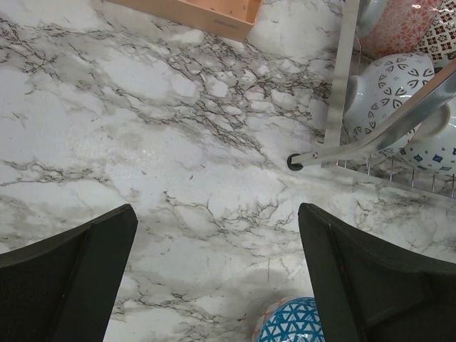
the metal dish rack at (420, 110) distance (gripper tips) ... 17.2 cm
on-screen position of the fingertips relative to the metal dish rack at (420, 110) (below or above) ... below
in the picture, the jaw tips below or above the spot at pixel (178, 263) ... above
